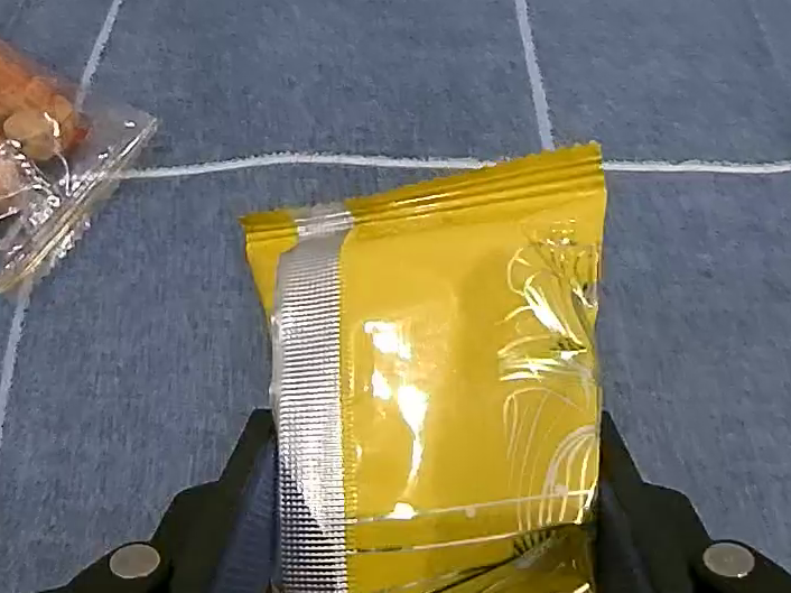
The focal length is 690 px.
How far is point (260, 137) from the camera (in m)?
0.164
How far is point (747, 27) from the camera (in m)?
0.190
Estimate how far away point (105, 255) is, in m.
0.148
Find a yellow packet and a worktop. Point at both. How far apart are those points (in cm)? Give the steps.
Yellow packet: pixel (435, 389), depth ≈ 10.6 cm
Worktop: pixel (771, 49), depth ≈ 18.5 cm
Offset in the image plane ≈ 13.2 cm
Depth offset = 18.5 - 10.6 = 7.9 cm
Distance = √(offset in the image plane² + depth offset²) = √(13.2² + 7.9²) = 15.4 cm
